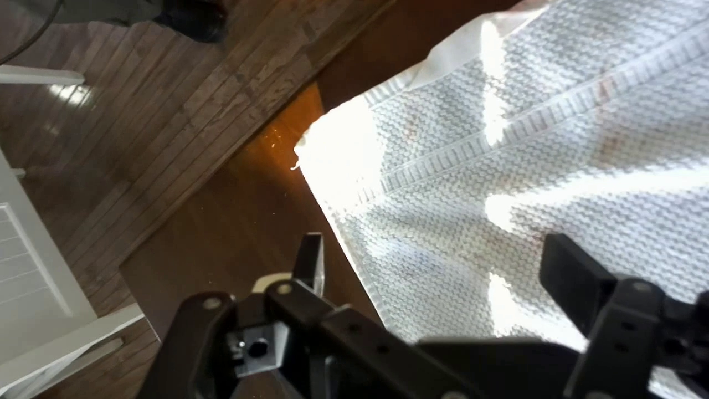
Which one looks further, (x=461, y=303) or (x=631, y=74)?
(x=461, y=303)

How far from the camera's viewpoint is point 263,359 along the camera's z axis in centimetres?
11.5

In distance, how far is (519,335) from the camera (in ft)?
0.938

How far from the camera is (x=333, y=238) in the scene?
1.103ft

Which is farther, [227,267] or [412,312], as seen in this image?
[227,267]

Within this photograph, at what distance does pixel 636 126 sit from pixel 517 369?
19.9cm

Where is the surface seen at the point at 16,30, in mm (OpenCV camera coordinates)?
(-1505, -759, 1797)

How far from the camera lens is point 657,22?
21.2 centimetres

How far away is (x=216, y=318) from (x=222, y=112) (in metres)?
1.364

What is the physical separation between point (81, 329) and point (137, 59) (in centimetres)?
94.2

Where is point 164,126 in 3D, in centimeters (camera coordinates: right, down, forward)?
(-71.0, -27.8, 149.1)

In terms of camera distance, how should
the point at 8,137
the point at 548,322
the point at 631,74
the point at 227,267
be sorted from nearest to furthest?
the point at 631,74 → the point at 548,322 → the point at 227,267 → the point at 8,137

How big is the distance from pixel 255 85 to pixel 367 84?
1071mm

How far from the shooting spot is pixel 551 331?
0.275 meters

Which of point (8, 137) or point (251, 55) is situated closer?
point (251, 55)

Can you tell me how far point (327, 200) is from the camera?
330 millimetres

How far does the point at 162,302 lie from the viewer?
453 millimetres

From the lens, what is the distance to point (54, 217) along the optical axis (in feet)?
6.435

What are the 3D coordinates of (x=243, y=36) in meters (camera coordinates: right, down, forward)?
(-0.352, -0.511, 1.253)

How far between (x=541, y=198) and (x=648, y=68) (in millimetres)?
89

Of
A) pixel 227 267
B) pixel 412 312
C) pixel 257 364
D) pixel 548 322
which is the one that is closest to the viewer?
pixel 257 364

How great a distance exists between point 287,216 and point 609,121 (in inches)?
9.61

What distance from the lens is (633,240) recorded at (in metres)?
0.234
